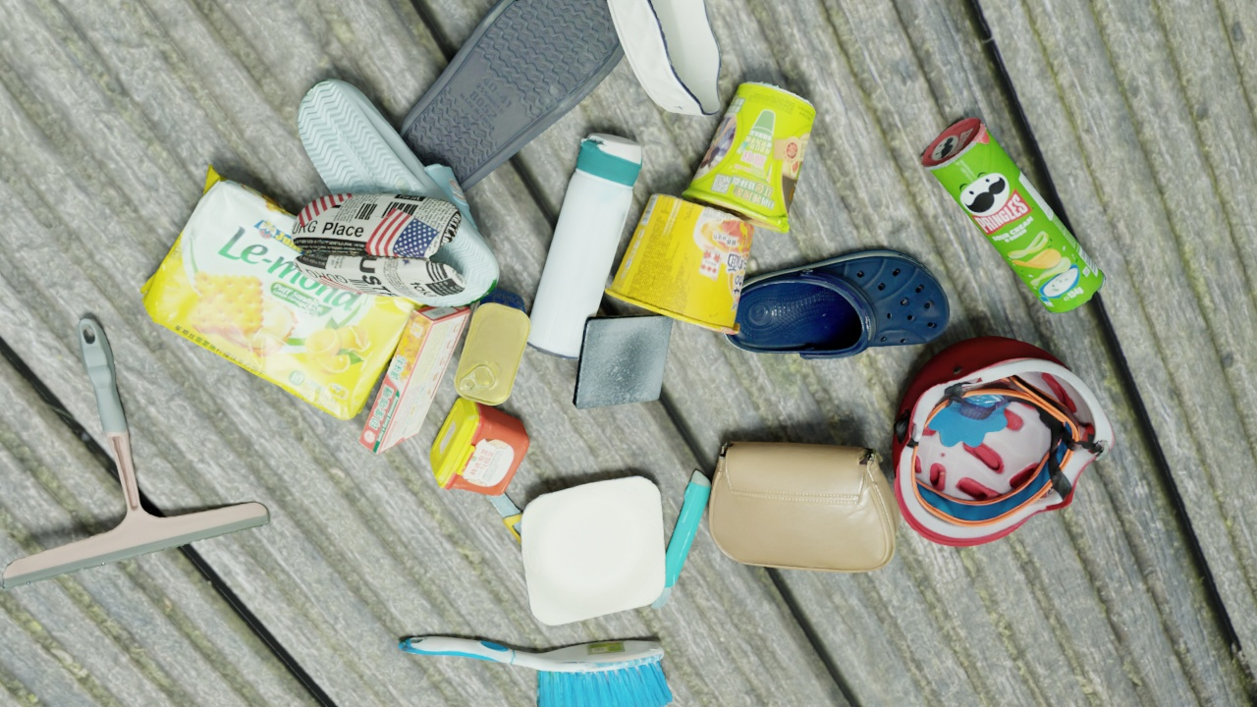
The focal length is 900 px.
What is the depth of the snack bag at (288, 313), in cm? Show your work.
Edge pixels: (175, 239), (390, 359)
True span parallel to the image plane ≈ 24.0 cm
Span in the image = √((390 - 175)² + (359 - 239)²) = 246 px
Distance from the camera = focal length · true span / span in the image = 900 · 24.0 / 246 = 87.8 cm
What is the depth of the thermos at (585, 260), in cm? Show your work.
Edge pixels: (616, 136), (552, 354)
True span parallel to the image plane ≈ 22.9 cm
Span in the image = √((616 - 552)² + (354 - 136)²) = 227 px
Distance from the camera = focal length · true span / span in the image = 900 · 22.9 / 227 = 90.8 cm
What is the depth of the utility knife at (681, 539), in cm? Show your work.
Edge pixels: (703, 473), (659, 607)
True span parallel to the image plane ≈ 16.5 cm
Span in the image = √((703 - 659)² + (607 - 473)²) = 141 px
Distance from the camera = focal length · true span / span in the image = 900 · 16.5 / 141 = 105.3 cm
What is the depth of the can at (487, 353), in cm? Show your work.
Edge pixels: (509, 291), (477, 402)
True span parallel to the image plane ≈ 11.8 cm
Span in the image = √((509 - 477)² + (402 - 291)²) = 116 px
Distance from the camera = focal length · true span / span in the image = 900 · 11.8 / 116 = 91.6 cm
